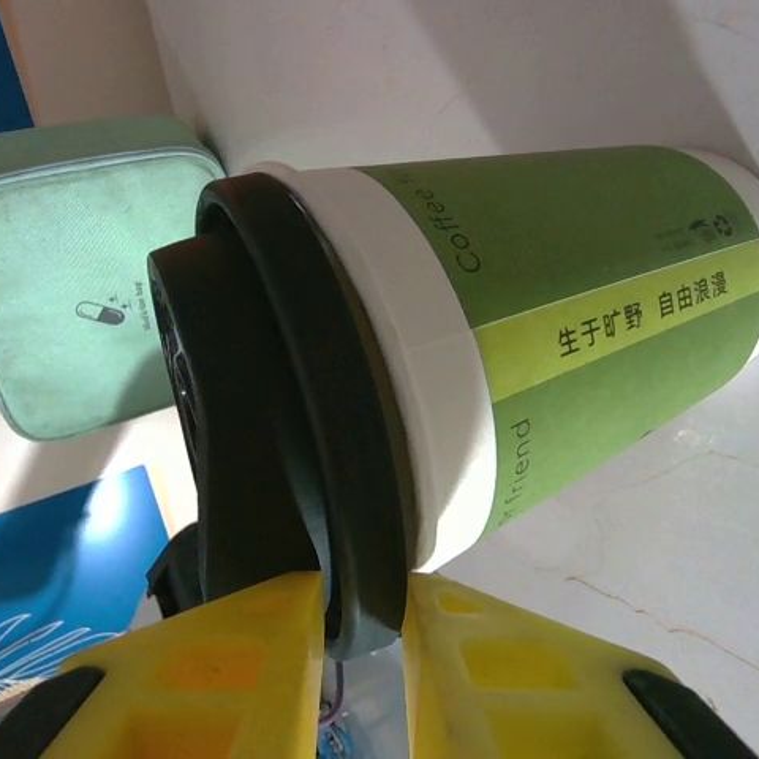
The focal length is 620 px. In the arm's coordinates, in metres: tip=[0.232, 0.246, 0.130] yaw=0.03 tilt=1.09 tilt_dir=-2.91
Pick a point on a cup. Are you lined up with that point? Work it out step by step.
Cup: pixel (595, 364)
Going straight down, the gripper lands at: (468, 552)
Offset right in the picture: about -0.008 m (measured parallel to the ground, though from here the point appears right of the landing spot)
Offset up in the picture: about 0.023 m
Picture right, in the arm's axes = (cos(yaw), sin(yaw)) = (cos(0.03), sin(0.03)) = (1.000, 0.030)
Picture up, in the arm's axes = (-sin(yaw), cos(yaw)) = (-0.030, 1.000)
Move = offset right * picture right + offset up * picture up = -0.008 * (1.000, 0.030) + 0.023 * (-0.030, 1.000) = (-0.009, 0.023) m
Target = tip + move = (0.232, 0.246) + (-0.009, 0.023) = (0.223, 0.269) m
Length of the move = sqrt((-0.009)^2 + 0.023^2) = 0.025 m
Lined up (within 0.02 m)? 0.025 >= 0.02, so no
